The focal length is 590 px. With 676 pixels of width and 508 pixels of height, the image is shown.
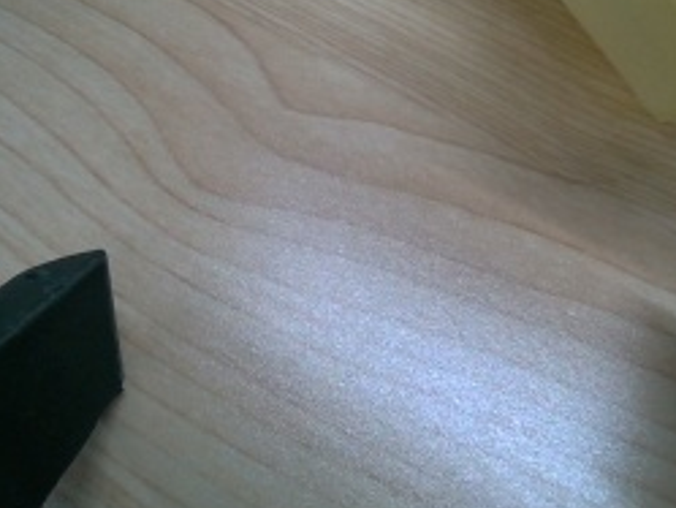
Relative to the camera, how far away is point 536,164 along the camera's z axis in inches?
4.55

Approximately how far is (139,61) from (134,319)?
0.059 meters

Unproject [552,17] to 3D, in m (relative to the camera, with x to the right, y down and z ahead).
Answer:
(0.049, -0.054, 0.132)

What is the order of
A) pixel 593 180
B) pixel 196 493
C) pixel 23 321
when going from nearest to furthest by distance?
pixel 23 321
pixel 196 493
pixel 593 180

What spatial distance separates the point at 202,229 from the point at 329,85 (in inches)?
1.63

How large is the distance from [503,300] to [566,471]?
0.096ft

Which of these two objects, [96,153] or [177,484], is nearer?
[177,484]

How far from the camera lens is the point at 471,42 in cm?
12.9

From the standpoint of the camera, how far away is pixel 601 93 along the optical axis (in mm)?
123

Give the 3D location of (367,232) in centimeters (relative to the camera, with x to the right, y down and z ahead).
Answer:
(0.6, -0.4, 11.0)

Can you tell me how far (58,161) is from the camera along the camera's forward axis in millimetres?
118

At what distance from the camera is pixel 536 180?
0.374ft

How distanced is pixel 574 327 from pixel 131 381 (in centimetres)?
7.6

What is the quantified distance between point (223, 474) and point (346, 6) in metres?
0.102

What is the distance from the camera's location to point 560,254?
10.8 cm

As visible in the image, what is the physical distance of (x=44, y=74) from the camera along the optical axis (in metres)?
0.128

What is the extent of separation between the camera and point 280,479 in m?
0.093

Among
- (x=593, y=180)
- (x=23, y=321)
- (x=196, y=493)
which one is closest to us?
(x=23, y=321)

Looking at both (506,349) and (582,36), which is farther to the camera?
(582,36)

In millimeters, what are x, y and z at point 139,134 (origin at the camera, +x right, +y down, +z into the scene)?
(-40, -24, 121)

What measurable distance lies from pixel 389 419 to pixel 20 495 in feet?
0.174

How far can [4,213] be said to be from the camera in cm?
11.4

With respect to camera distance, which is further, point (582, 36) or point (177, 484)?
point (582, 36)
